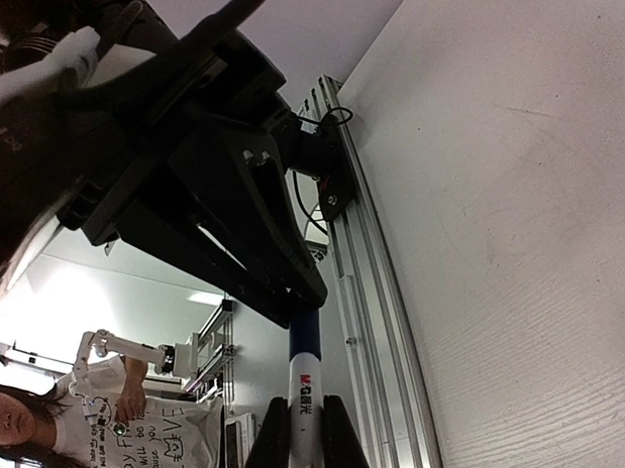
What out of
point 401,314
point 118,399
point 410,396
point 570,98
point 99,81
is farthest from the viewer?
point 118,399

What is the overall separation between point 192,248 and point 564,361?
0.800 ft

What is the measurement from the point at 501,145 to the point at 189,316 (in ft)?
6.958

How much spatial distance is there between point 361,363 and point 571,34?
0.395 meters

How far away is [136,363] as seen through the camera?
860 mm

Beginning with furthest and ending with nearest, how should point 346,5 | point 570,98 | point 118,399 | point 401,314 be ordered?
point 118,399 > point 346,5 > point 401,314 > point 570,98

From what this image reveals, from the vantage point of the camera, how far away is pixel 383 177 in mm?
434

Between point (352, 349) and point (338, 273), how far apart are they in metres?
0.106

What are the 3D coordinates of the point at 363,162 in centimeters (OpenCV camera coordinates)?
(7.3, -10.1, 48.4)

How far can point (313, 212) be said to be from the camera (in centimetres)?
55.9

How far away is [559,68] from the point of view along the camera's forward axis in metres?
0.228

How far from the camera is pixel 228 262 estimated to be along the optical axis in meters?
0.126

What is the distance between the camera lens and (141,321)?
2.084 meters

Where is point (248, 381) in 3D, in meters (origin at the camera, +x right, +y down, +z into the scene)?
(-0.127, 0.296, 0.646)

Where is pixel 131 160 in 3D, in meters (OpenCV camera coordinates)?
(-0.061, -0.025, 0.104)

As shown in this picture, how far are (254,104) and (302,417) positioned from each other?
0.380 ft

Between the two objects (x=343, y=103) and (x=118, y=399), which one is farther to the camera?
(x=118, y=399)

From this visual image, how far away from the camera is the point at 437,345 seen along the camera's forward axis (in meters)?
0.296

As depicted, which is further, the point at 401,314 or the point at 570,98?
the point at 401,314

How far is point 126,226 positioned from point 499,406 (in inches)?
10.85

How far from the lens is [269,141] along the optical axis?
15.0 centimetres

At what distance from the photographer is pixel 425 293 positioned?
1.074 feet

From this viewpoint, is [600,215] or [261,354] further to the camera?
[261,354]
